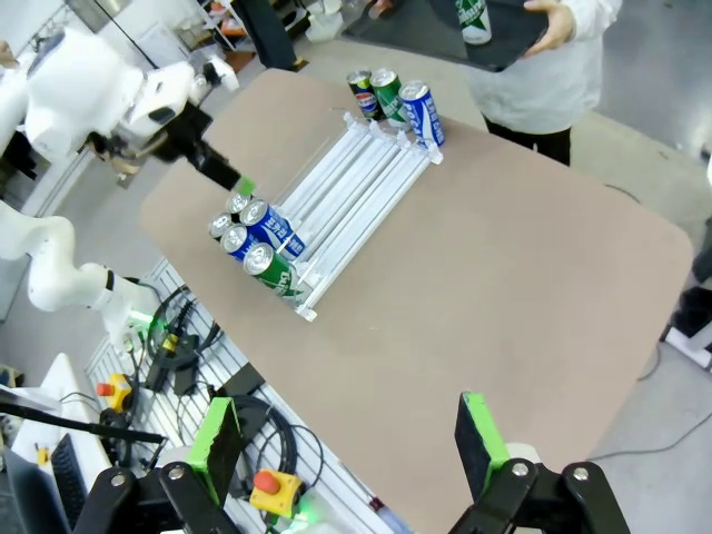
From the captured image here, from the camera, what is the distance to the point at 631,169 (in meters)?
1.44

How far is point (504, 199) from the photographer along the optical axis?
62.8cm

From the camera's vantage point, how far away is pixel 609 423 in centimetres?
43.6

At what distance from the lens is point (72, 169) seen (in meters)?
3.53

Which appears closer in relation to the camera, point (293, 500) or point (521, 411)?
point (521, 411)

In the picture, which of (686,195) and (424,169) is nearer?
(424,169)

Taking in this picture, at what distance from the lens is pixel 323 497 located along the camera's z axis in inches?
26.61

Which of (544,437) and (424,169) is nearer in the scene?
(544,437)

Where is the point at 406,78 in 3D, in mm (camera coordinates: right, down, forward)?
(296, -1180, 2185)

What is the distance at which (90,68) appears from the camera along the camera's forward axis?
323 mm

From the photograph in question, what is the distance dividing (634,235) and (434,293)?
1.098 feet

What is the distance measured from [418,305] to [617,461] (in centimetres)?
110.2

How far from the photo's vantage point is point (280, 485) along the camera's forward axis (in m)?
0.65

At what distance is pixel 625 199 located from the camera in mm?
544

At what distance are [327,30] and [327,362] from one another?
2.86 metres

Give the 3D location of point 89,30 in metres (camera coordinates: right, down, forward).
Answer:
(-2.650, -2.451, 2.824)

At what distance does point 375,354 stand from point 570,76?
69.0 centimetres
